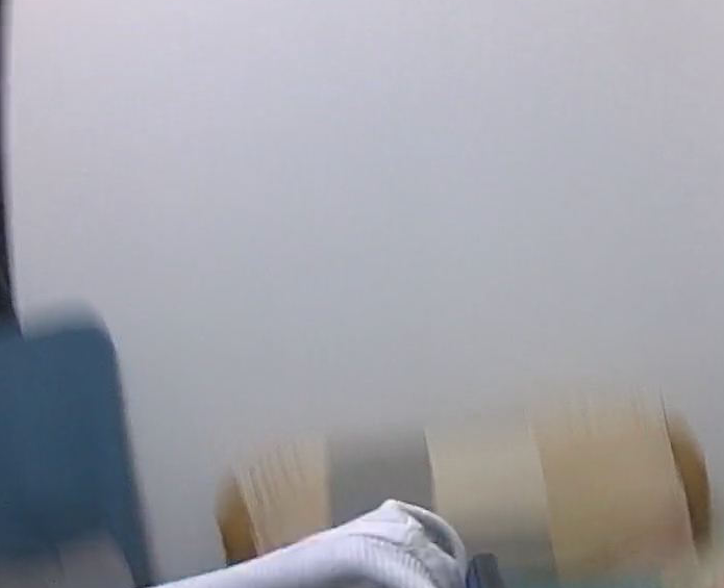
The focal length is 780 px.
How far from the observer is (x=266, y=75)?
4.709ft

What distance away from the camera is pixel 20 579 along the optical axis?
50.24 inches

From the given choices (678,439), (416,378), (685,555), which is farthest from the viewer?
(416,378)

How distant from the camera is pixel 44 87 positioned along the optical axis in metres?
1.49

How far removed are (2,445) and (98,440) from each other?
0.21 metres

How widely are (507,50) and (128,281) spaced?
0.83 m

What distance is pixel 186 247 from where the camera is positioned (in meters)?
1.44

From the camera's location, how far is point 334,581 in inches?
4.20

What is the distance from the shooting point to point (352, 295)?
139.9cm

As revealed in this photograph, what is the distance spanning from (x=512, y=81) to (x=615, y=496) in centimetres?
76.6

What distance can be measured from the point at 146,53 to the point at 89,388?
2.177 feet

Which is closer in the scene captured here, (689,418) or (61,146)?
(689,418)

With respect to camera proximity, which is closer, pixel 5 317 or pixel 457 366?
pixel 457 366

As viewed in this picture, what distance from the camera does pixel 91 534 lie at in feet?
4.50

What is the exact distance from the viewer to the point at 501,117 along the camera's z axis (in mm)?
1388

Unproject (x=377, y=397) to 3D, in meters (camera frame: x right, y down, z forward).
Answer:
(0.027, 0.183, 1.382)

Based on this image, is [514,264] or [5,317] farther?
[5,317]

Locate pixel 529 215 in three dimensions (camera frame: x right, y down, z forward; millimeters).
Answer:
(299, -144, 1373)

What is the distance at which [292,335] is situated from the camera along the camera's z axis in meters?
1.41

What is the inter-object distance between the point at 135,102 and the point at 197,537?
85.2cm

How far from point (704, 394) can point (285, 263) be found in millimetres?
807

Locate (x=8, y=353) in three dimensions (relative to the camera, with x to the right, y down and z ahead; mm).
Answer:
(-704, 100, 1429)

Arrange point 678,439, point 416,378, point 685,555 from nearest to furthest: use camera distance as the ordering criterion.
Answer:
point 685,555 → point 678,439 → point 416,378
